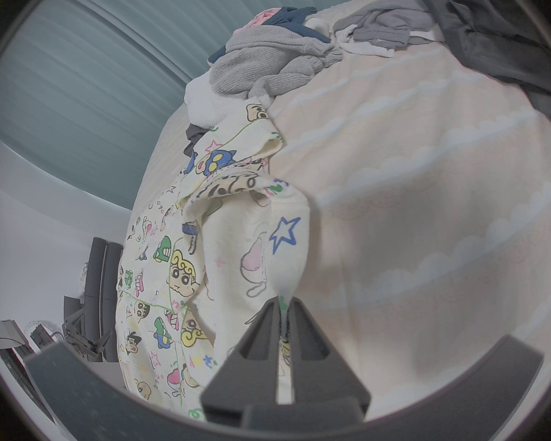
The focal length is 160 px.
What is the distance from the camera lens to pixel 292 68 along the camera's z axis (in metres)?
0.181

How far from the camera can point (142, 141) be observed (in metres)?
1.053

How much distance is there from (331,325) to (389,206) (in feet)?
0.294

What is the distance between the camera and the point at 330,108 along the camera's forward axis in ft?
0.494

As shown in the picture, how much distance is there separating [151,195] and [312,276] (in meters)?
0.497

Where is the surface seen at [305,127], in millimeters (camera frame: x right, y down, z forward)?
(33, -101, 159)

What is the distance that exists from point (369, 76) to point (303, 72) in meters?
0.094

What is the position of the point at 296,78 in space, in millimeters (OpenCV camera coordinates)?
(29, -207, 186)

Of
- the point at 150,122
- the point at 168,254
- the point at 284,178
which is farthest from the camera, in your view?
the point at 150,122

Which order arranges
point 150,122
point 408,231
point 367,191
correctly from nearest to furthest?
point 408,231 → point 367,191 → point 150,122

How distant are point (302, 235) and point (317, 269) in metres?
0.031

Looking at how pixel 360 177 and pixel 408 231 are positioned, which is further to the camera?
pixel 360 177

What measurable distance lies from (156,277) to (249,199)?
0.210 metres

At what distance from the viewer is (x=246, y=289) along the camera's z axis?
120 mm

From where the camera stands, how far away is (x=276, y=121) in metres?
0.186

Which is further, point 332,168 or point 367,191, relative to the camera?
point 332,168

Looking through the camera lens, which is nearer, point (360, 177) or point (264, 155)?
point (360, 177)

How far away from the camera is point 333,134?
0.138 meters

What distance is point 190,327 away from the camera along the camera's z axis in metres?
0.136

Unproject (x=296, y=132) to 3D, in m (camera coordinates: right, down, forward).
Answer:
(0.023, -0.098, 0.164)

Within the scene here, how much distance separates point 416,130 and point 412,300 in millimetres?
130

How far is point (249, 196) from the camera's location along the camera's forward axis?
13.8 centimetres

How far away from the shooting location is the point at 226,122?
0.177 metres
